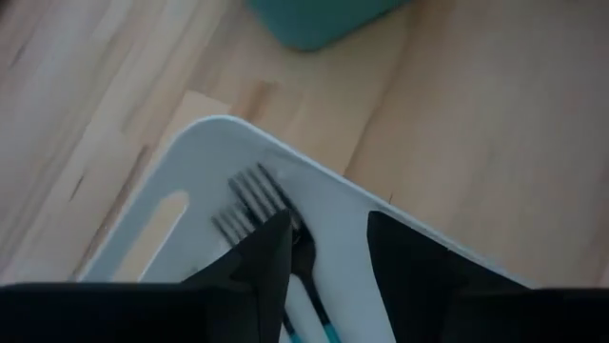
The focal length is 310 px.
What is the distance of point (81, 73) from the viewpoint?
10.11 inches

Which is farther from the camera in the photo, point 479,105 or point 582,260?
point 479,105

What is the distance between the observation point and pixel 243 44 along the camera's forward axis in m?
0.230

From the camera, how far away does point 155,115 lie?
0.232 m

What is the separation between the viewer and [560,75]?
17.9 cm

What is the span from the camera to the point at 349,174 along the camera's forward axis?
0.192 m

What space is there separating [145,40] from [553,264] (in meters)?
0.319

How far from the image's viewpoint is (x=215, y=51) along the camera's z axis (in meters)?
0.234

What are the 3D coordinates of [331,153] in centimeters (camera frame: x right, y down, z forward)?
(1.6, -1.3, 19.7)

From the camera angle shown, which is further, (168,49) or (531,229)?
(168,49)

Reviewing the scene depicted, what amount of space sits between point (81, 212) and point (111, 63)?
0.406ft

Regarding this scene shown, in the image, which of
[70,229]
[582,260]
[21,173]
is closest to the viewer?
[582,260]

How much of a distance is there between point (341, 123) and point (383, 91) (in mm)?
34

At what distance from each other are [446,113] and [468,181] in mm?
43

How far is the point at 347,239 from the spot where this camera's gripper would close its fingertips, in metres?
0.075

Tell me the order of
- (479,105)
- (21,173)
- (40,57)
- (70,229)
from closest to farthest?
(479,105) < (70,229) < (21,173) < (40,57)

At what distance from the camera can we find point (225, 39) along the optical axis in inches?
9.24

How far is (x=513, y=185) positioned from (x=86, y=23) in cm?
35.5

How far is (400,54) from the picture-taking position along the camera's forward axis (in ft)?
0.665

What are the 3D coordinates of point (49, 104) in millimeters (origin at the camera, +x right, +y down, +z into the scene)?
(-215, -59, 256)

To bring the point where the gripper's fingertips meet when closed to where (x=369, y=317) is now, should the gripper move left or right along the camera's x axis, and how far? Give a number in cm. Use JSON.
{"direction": "right", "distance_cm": 2.5}

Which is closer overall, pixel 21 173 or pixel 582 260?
pixel 582 260

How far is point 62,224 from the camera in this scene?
0.226 meters

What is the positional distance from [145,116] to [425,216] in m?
0.211

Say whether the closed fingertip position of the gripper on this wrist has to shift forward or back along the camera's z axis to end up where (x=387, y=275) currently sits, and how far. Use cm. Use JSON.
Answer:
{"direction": "back", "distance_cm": 2.2}

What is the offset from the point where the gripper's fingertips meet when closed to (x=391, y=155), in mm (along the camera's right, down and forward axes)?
(42, -31, 79)

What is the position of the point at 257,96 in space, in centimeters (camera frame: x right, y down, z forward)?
(-3.5, -5.5, 21.7)
